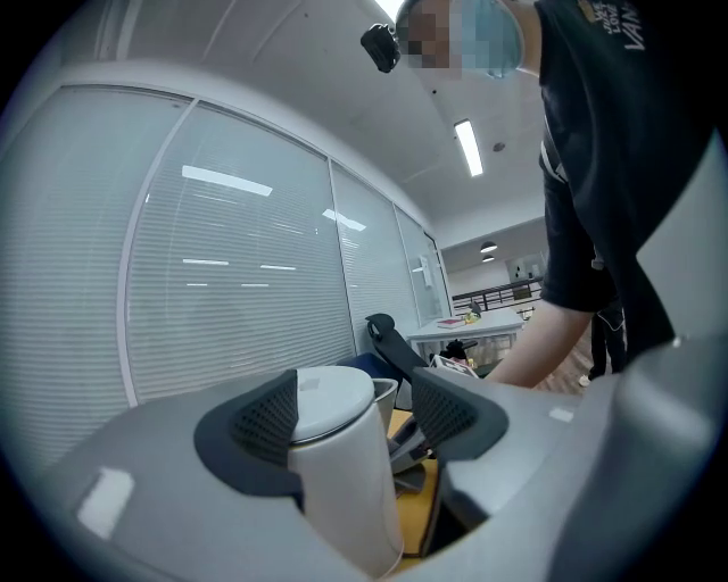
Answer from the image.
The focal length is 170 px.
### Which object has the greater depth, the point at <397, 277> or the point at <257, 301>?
the point at <397, 277>

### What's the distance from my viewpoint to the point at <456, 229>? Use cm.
350.7cm

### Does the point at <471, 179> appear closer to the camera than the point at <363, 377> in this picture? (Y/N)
N

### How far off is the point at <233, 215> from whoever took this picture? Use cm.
64.2cm

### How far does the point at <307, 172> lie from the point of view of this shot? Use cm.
106.0cm

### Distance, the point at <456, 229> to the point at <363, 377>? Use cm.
423.2cm

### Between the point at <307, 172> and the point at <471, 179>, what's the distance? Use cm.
364.4cm

